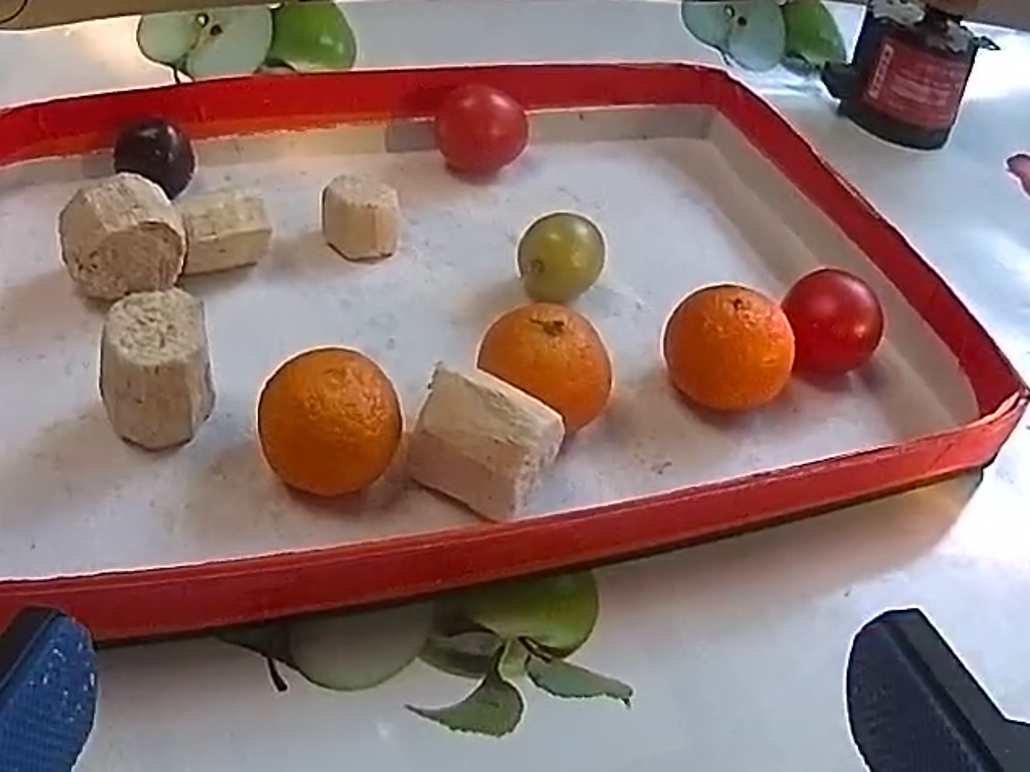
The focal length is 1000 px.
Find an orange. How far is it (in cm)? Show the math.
Location: (326, 403)
Opposite edges: (330, 349), (330, 497)
Size in the image = 497 - 349 = 148 px
True size ≈ 3.4 cm
Distance from the camera = focal length · true size / size in the image = 1000 · 3.4 / 148 = 23.0 cm
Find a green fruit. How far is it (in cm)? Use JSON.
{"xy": [562, 250], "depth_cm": 29.5}
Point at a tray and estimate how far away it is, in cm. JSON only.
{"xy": [2, 492], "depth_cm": 22.7}
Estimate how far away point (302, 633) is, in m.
0.21
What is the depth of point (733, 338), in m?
0.26
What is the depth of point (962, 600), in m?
0.23
